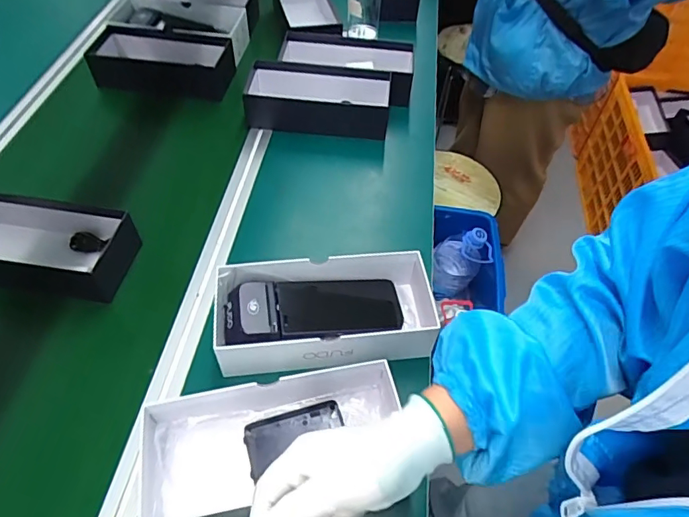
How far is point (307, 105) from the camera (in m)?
0.871
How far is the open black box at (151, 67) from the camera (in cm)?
98.8
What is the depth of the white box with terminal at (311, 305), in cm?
63.9
